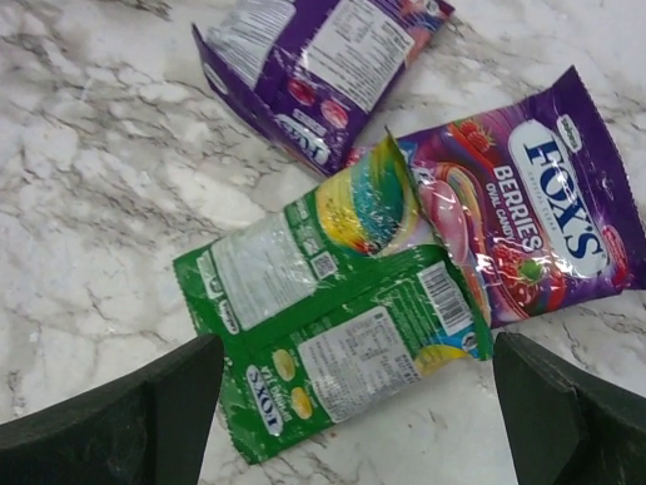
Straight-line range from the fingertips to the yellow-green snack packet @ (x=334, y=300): 120mm.
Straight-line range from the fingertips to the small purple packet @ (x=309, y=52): 205mm.
